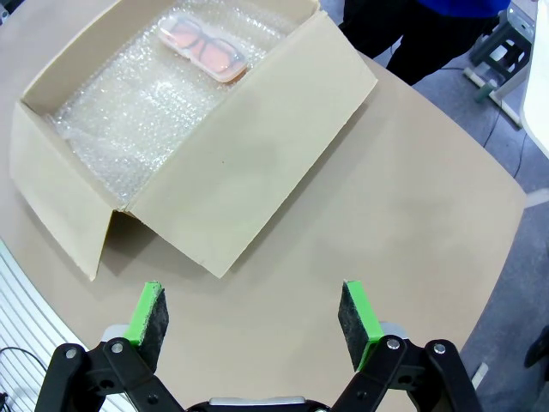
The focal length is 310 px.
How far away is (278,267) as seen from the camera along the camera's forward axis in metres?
0.38

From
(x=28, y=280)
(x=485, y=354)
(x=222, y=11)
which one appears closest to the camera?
(x=28, y=280)

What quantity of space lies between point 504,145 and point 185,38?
5.338ft

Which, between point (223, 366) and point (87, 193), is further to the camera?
point (223, 366)

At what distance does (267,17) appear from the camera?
0.42m

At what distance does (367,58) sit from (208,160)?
1.034 feet

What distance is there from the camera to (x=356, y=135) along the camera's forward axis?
415mm

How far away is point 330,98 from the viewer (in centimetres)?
36.8

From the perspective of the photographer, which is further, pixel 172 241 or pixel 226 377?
pixel 226 377

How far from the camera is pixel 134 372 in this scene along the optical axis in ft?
0.25

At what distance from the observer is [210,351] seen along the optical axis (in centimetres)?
35.7

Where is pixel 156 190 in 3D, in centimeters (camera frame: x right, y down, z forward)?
(-11.8, -2.1, 29.6)

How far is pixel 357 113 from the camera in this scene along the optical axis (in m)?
0.42

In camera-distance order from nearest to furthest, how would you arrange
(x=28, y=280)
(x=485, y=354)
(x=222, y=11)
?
1. (x=28, y=280)
2. (x=222, y=11)
3. (x=485, y=354)

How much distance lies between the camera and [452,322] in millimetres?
371

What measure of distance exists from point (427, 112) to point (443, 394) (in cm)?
45.5

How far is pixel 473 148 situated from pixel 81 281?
620 millimetres

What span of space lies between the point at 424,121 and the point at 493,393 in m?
1.52

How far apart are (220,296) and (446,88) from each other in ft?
5.07

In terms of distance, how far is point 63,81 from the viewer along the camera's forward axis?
358 mm

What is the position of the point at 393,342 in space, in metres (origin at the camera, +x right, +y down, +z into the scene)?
(0.039, 0.043, 0.091)

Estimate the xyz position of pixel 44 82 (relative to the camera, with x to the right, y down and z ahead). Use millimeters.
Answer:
(-325, -182, 326)

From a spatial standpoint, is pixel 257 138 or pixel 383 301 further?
pixel 383 301
